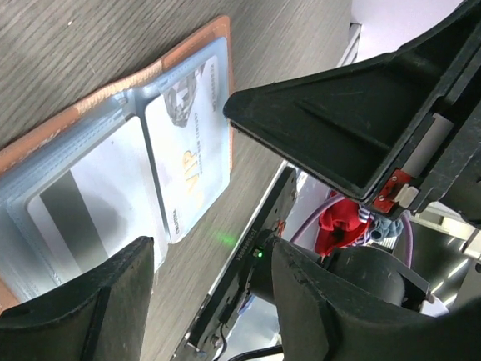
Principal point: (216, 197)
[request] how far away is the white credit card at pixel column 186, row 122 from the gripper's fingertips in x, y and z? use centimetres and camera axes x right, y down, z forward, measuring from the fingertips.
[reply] [-1.1, -5.2, 1.4]
